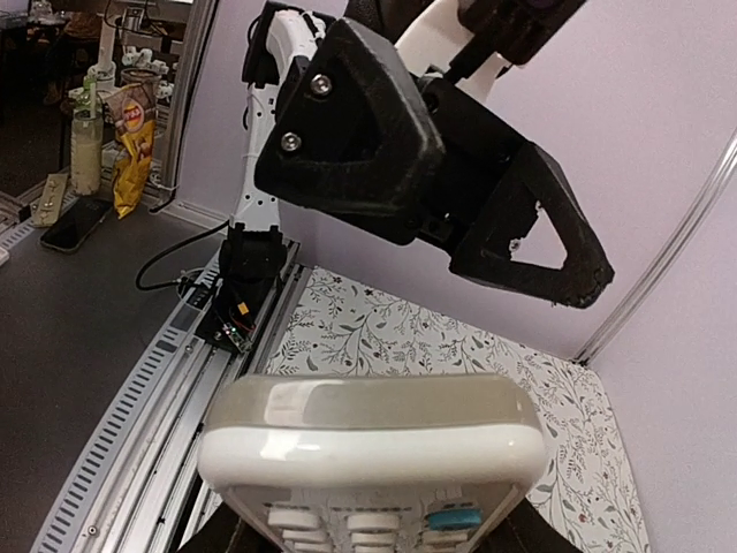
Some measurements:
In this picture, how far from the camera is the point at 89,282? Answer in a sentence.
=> Relative to the camera, the point at 89,282 sits at a depth of 497 millimeters.
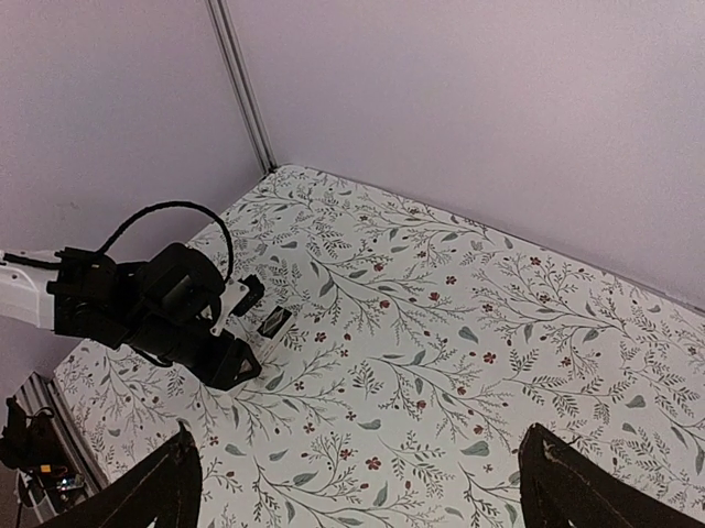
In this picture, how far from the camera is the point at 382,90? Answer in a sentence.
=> Relative to the camera, the point at 382,90 sits at a depth of 582 millimeters.
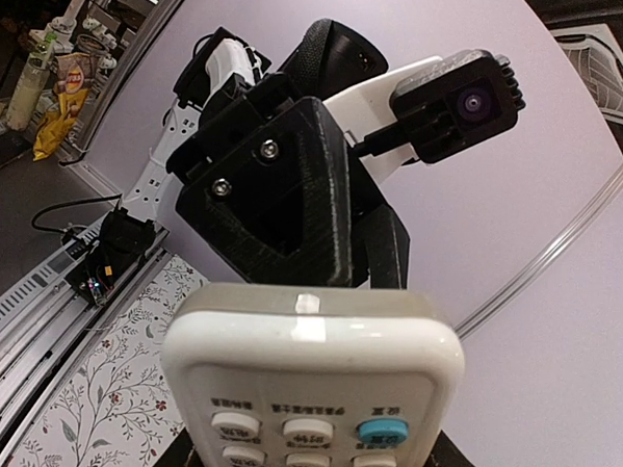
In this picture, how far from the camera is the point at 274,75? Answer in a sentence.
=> Relative to the camera, the point at 274,75 sits at a depth of 131 millimeters.
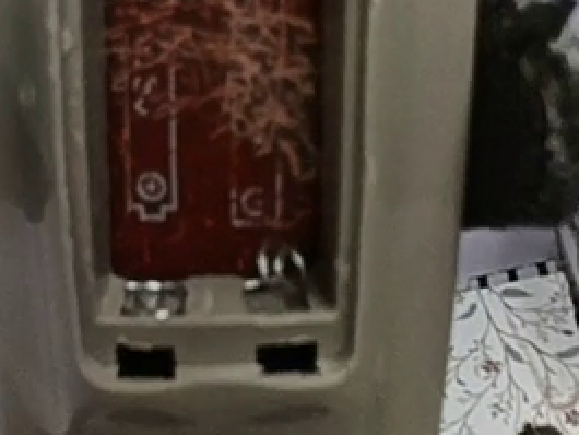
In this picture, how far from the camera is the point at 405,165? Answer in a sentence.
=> Relative to the camera, the point at 405,165 sits at a depth of 60 millimeters.
